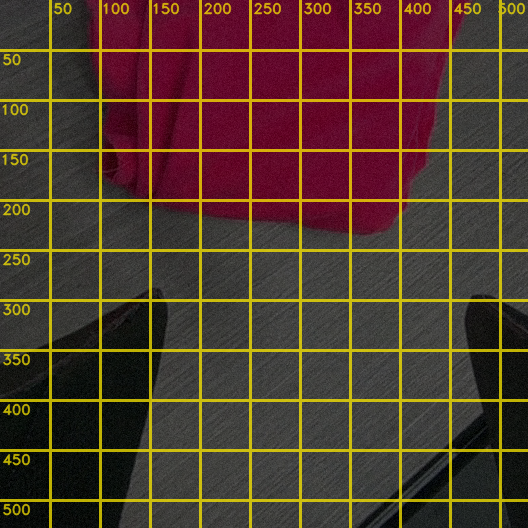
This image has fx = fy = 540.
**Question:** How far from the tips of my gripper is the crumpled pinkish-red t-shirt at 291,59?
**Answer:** Right now, the crumpled pinkish-red t-shirt at 291,59 is 14.2 cm from the gripper tips.

